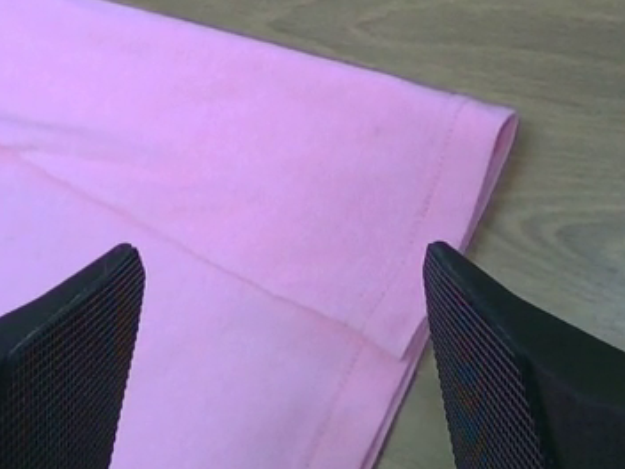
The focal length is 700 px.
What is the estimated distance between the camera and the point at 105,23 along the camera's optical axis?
0.318 meters

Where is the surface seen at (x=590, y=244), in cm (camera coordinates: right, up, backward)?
(8.9, -0.3, -22.6)

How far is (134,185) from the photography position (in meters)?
0.294

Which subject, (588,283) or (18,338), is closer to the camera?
(18,338)

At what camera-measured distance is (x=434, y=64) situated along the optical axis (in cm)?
25.9

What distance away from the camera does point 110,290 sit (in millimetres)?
129

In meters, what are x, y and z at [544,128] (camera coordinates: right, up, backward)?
(0.079, 0.036, -0.239)

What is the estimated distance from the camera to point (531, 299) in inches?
9.06

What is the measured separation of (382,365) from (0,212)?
194 millimetres

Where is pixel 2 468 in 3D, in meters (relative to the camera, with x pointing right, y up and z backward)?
(-0.037, -0.028, -0.086)

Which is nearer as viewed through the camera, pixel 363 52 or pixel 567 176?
pixel 567 176

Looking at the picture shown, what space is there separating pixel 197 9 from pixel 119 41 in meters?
0.039

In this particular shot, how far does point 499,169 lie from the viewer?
0.239 metres

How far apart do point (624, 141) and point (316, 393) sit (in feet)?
0.436

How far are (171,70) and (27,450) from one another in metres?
0.228

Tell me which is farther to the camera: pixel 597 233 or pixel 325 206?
pixel 325 206

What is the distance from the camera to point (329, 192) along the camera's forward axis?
259 mm

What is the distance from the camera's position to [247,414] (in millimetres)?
256

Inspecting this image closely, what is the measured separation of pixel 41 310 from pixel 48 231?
213mm

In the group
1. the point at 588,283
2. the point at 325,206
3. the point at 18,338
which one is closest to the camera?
the point at 18,338

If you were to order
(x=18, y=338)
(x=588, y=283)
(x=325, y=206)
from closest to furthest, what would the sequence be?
(x=18, y=338) < (x=588, y=283) < (x=325, y=206)

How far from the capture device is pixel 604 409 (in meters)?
0.065

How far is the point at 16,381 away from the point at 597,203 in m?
0.192
